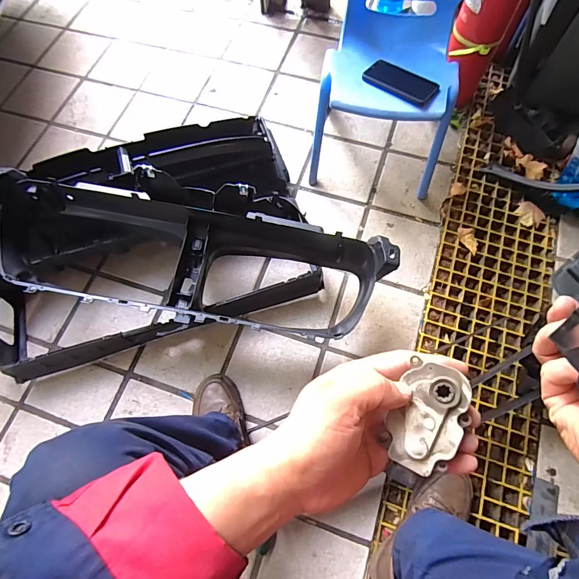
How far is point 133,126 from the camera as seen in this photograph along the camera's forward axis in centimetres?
120.1

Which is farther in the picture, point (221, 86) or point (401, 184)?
point (221, 86)

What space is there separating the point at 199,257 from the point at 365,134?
27.37 inches

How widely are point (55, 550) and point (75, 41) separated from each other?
1737 millimetres

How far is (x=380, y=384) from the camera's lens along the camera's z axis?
25.7 centimetres

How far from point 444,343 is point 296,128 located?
78.4 cm

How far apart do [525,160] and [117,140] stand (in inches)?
49.20

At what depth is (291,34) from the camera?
1.345 metres

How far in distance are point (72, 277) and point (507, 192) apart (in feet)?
4.029

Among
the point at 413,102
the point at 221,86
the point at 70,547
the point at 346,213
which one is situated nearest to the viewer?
the point at 70,547

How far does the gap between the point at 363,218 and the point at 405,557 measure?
0.774 metres

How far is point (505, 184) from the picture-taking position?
1.082m

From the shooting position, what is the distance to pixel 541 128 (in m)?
1.104

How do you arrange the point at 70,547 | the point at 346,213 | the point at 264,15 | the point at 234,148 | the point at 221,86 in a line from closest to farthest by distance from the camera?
the point at 70,547 < the point at 234,148 < the point at 346,213 < the point at 221,86 < the point at 264,15

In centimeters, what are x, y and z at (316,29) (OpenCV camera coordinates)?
(9.8, -95.2, 135.2)

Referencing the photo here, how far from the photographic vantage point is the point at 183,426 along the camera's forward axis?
0.535m

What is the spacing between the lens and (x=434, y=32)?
883 millimetres

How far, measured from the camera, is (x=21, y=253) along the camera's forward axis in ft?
2.618

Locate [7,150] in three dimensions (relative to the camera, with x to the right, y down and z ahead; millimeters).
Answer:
(-992, -490, 1299)

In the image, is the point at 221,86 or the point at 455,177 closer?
the point at 455,177

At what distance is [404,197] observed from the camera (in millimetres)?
1071

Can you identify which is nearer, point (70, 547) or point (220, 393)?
point (70, 547)

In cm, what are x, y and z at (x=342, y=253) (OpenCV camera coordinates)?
(11.9, -8.2, 83.5)
